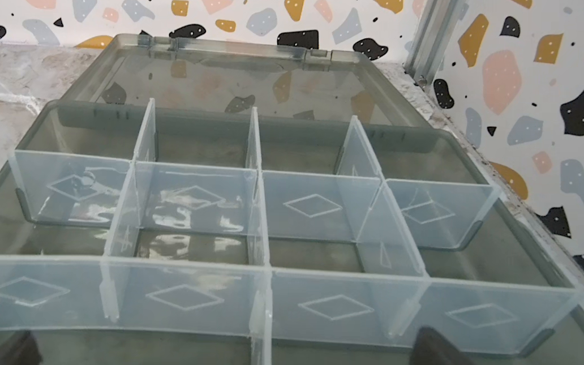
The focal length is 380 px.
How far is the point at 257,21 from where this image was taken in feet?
1.54

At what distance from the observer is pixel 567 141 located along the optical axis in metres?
0.38

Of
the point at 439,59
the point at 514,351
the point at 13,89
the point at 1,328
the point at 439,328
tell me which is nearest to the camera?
the point at 1,328

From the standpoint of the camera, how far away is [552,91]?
391 mm

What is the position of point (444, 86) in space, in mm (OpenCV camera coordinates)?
(192, -119, 524)

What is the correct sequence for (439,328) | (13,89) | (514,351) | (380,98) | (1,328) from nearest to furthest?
(1,328) < (439,328) < (514,351) < (13,89) < (380,98)

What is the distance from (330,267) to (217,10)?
0.33 metres

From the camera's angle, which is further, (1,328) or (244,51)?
(244,51)

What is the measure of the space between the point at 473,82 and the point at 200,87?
320 mm

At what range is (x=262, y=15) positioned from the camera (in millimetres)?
466

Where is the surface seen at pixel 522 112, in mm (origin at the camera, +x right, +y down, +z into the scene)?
(225, -69, 421)

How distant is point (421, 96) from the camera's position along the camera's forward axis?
1.464 ft

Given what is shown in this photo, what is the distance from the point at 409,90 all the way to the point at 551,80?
0.12 meters

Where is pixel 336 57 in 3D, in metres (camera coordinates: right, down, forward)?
(0.052, -0.145, 0.470)

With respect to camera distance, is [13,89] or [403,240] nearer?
[403,240]

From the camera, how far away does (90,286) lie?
172mm

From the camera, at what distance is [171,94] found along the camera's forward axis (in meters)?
0.36

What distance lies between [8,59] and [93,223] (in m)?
0.26

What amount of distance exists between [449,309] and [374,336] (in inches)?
1.59

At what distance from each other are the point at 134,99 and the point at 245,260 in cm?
18.9

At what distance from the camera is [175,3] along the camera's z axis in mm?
432

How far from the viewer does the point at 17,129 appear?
0.936 feet

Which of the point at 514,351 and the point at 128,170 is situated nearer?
the point at 128,170
